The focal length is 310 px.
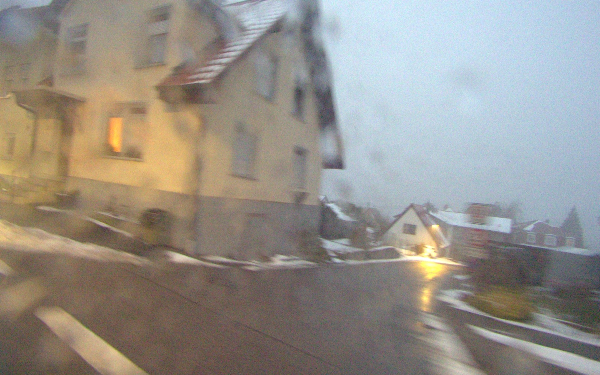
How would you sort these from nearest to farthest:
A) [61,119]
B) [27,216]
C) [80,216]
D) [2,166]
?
[27,216]
[80,216]
[61,119]
[2,166]

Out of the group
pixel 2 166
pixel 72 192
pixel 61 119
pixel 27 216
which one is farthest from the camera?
pixel 2 166

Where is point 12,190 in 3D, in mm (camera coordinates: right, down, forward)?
(-9485, -163, 10122)

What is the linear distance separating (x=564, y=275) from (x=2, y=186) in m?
24.9

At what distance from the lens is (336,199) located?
87.9ft

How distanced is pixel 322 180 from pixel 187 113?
8.86 metres

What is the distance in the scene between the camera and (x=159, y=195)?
28.1ft

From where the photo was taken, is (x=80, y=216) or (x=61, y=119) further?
(x=61, y=119)

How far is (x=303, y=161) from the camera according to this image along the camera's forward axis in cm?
1429

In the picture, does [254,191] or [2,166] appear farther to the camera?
[2,166]

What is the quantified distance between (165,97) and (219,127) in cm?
163

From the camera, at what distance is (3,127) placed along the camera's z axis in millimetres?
12964

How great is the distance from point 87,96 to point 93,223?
4840 millimetres

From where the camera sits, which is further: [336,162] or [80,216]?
[336,162]

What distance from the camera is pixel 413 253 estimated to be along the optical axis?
110 feet

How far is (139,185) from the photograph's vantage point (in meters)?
9.02

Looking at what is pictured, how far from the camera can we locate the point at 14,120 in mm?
12614

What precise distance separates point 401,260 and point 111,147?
21798mm

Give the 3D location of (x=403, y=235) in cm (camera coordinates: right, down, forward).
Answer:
(1387, 520, 4186)

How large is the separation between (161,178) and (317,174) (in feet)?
27.2

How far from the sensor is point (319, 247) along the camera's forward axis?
1404 cm

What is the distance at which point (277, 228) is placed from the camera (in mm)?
12332

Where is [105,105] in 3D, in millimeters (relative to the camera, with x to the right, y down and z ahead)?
(-6343, -2831, 9995)
